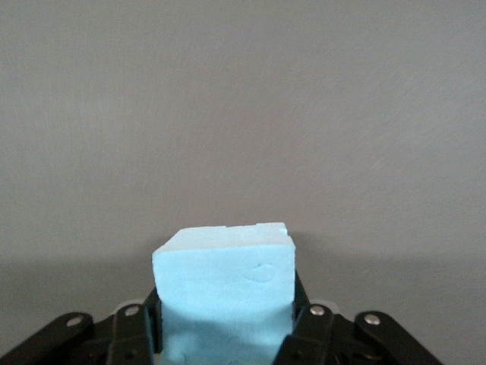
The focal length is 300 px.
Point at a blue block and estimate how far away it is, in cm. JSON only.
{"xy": [225, 279], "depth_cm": 12.5}
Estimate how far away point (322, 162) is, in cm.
22.5
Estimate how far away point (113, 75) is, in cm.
22.3
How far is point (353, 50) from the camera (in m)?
0.23
